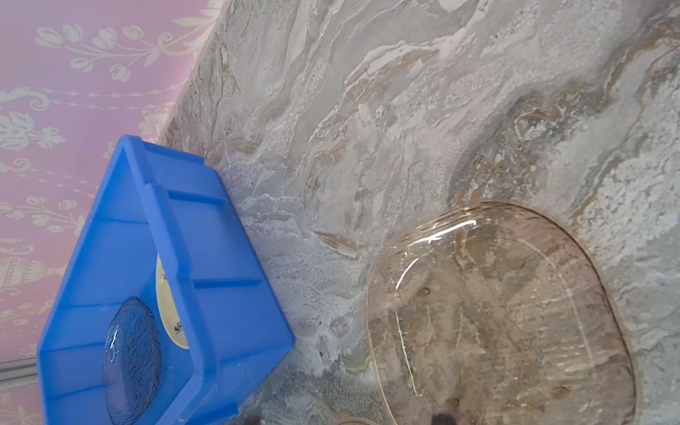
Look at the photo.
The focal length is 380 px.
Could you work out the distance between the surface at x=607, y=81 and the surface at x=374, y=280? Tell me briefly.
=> Somewhere around 180 mm.
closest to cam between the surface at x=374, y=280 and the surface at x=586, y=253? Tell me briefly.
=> Going with the surface at x=586, y=253.
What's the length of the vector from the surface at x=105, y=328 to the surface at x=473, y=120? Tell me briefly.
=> About 558 mm, straight-line.
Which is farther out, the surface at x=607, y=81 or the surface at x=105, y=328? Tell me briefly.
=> The surface at x=105, y=328 is deeper.
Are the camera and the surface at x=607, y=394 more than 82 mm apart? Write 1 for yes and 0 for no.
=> 1
